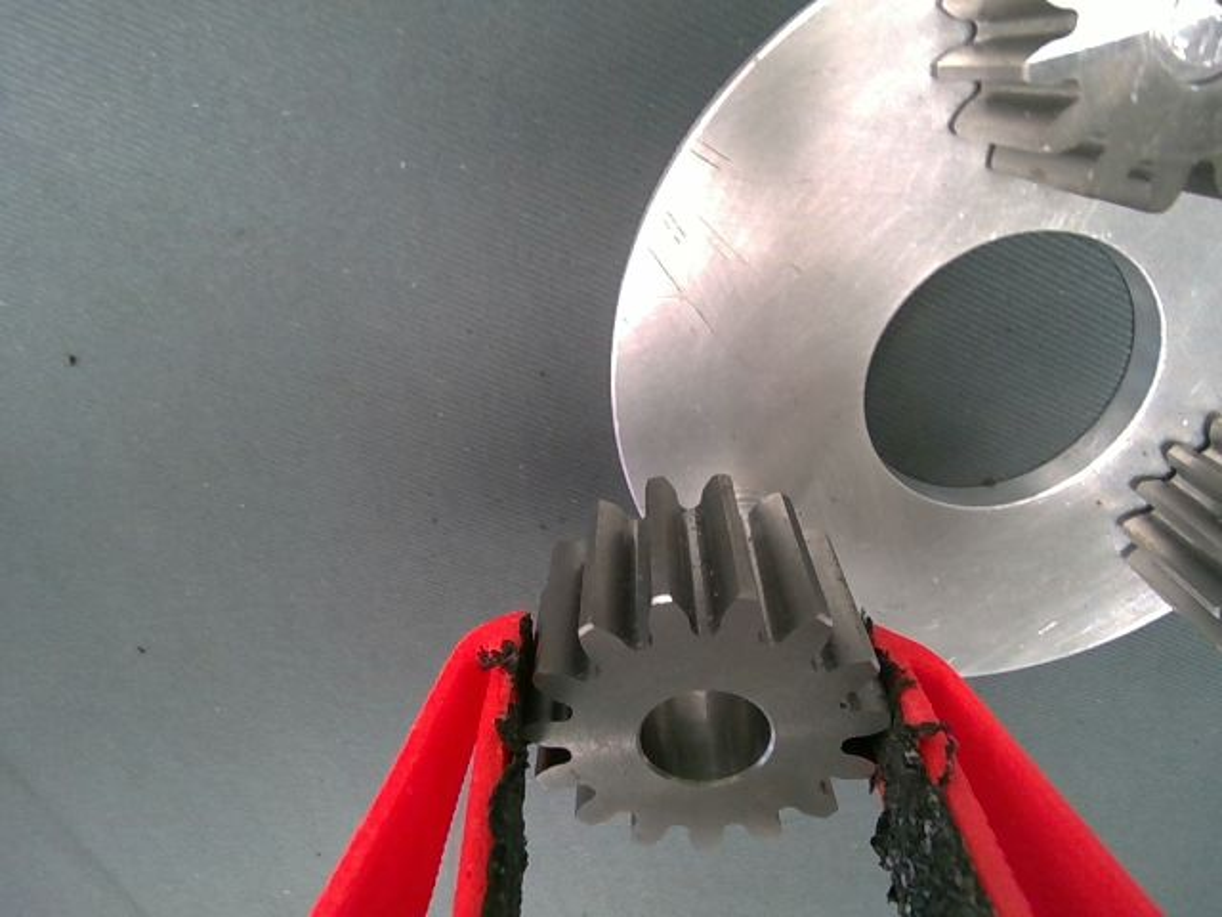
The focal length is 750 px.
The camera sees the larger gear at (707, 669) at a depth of 3.1 in.
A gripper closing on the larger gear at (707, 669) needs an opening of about 1.4 in.
